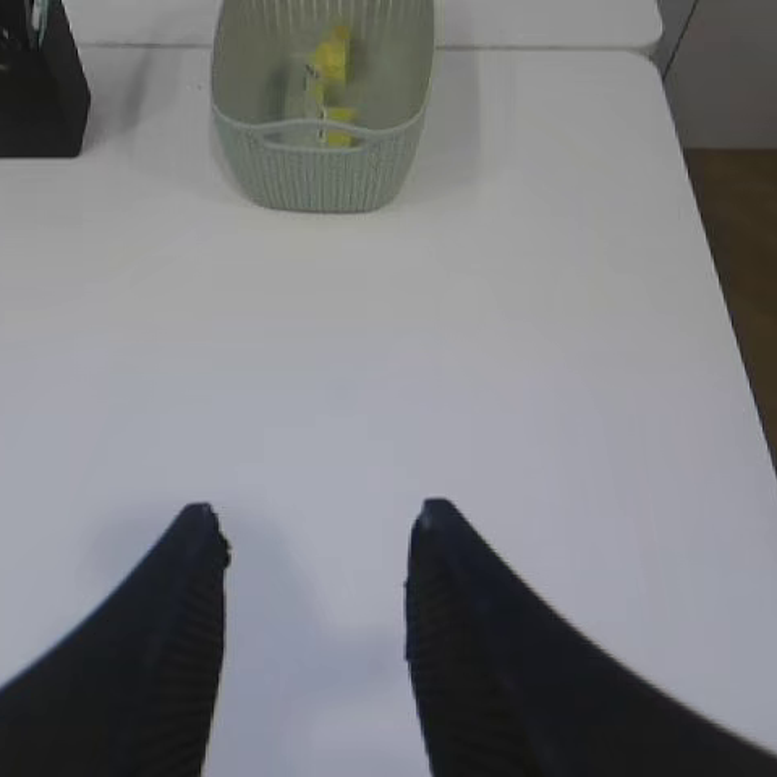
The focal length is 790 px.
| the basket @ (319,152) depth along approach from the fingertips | 17.3 in |
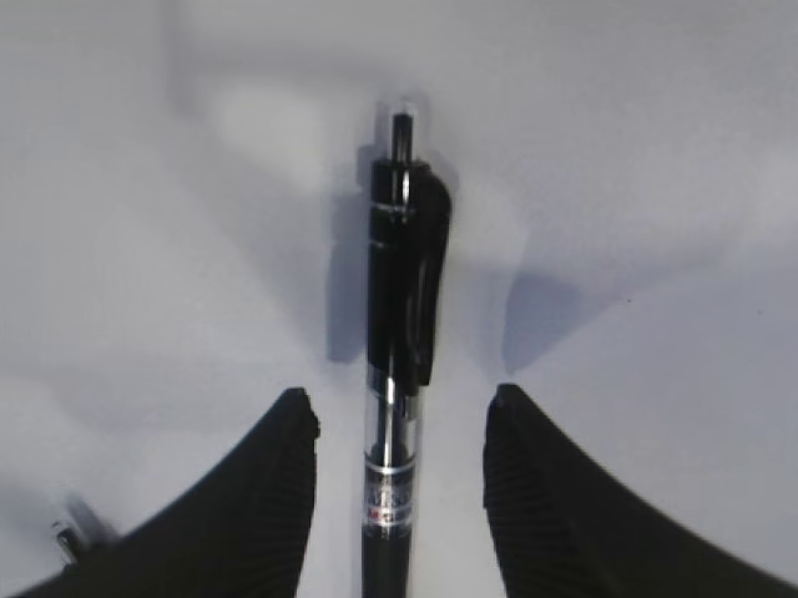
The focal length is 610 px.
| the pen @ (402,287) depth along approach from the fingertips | 0.4 in |
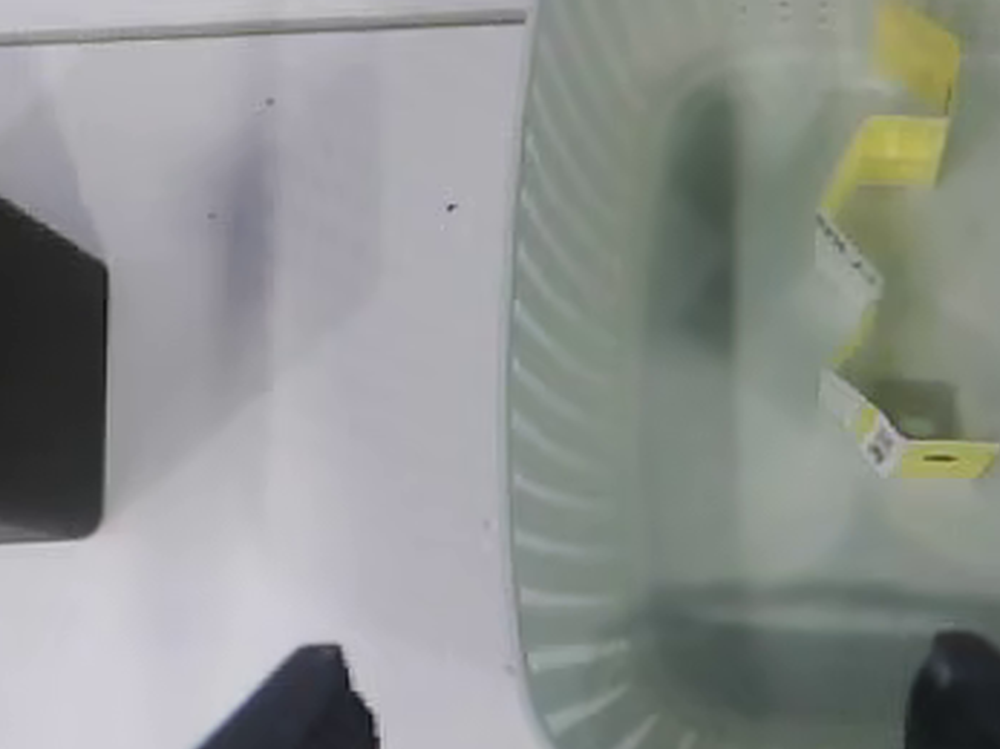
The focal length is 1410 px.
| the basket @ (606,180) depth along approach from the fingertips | 8.9 in |
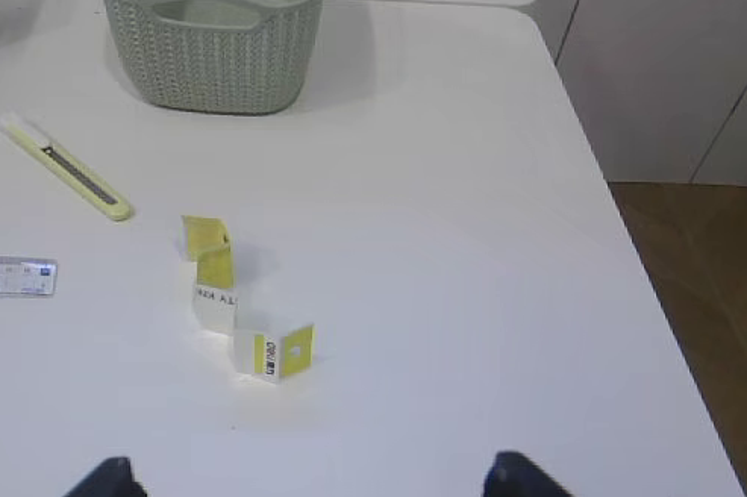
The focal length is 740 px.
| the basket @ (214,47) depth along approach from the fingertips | 17.2 in |
